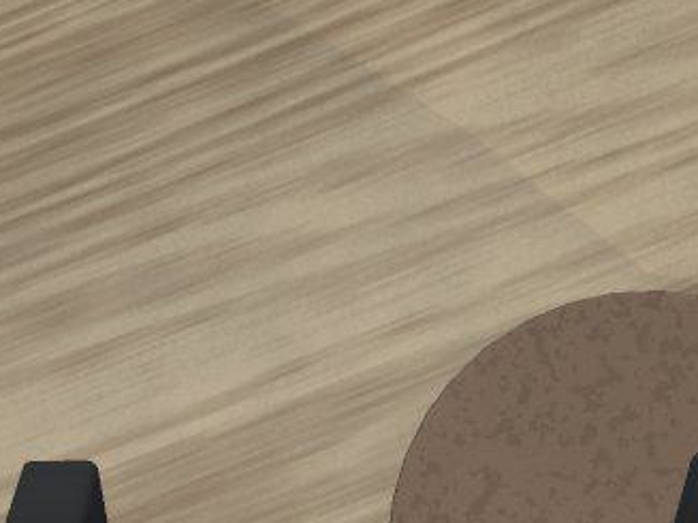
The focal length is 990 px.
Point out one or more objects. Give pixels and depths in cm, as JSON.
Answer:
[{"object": "coaster", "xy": [598, 474], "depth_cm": 15.8}]

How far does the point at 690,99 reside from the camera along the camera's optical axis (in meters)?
0.17

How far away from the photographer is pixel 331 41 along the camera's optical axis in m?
0.18

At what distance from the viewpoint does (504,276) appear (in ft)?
0.55

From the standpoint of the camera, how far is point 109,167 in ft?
0.56

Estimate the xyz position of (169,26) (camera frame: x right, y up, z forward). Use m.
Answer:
(-0.032, 0.042, 0.177)

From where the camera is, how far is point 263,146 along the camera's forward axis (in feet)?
0.57

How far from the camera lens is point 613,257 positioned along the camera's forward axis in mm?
169

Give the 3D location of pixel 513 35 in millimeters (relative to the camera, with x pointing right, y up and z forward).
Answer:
(29, 40, 177)

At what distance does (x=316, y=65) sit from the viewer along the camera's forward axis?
17.6cm

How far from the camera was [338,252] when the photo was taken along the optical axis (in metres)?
0.17
